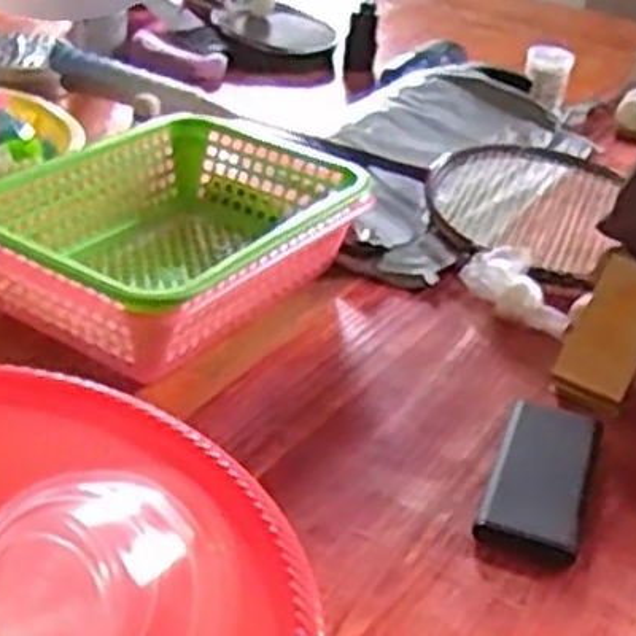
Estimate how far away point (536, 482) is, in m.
0.716
